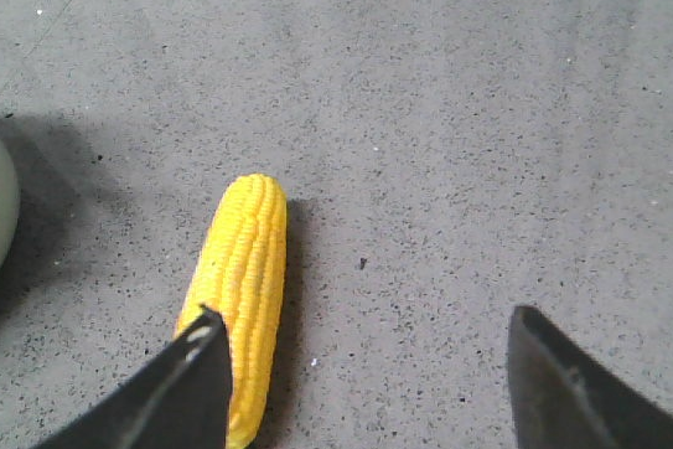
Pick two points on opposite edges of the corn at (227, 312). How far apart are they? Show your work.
True size ≈ 4.9 cm
Edge pixels: (183, 305), (280, 321)
Size in pixels = √((280 - 183)² + (321 - 305)²) = 98 px
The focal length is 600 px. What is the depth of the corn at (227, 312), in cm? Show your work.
Depth = focal length × true size / size in pixels = 600 × 4.9 / 98 = 30.0 cm
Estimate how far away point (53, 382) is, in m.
0.330
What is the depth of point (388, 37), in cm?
51.3
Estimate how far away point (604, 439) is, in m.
0.072
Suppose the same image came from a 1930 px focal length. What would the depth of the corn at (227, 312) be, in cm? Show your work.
Depth = focal length × true size / size in pixels = 1930 × 4.9 / 98 = 96.5 cm
